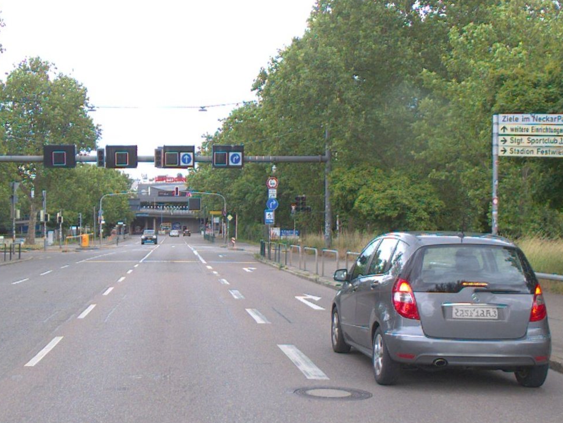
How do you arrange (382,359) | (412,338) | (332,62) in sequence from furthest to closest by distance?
(332,62) > (382,359) > (412,338)

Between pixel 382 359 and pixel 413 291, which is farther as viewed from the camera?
pixel 382 359

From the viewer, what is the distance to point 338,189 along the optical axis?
45.7 meters

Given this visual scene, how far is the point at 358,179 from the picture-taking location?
1800 inches

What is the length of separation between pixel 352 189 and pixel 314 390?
36662 millimetres

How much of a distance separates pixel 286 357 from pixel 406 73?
119ft

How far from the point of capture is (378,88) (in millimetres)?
51484

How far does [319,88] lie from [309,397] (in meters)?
40.2

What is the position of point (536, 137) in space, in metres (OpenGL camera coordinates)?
(4.03, 1.12, -15.41)

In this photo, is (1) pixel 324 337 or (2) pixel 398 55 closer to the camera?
(1) pixel 324 337

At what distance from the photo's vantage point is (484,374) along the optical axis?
941 cm

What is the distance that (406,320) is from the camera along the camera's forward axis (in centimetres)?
913

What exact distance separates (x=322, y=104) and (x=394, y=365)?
38.8 meters

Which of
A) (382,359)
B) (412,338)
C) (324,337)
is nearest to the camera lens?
(412,338)

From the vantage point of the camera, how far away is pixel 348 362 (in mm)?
11346

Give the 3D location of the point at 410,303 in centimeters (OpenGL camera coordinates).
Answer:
(124, -85, -918)

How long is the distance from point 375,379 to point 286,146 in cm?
4915

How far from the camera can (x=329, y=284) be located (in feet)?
90.6

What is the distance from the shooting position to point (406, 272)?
932 centimetres

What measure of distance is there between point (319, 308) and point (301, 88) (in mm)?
28037

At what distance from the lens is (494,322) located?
9169 mm

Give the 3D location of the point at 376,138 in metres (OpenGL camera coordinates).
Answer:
(5.03, 3.67, -50.80)
